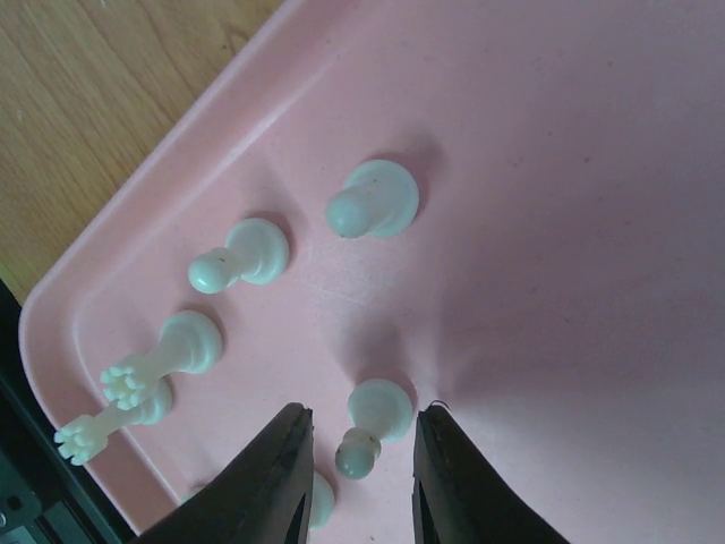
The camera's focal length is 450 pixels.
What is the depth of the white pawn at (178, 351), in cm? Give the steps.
True size ≈ 2.8 cm
Edge pixels: (118, 400), (213, 324)
Apparent size = √((213 - 118)² + (400 - 324)²) = 122 px
Distance = focal length × true size / apparent size = 450 × 2.8 / 122 = 10.3 cm
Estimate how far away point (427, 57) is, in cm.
8.2
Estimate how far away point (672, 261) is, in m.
0.08
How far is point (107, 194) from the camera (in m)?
0.12
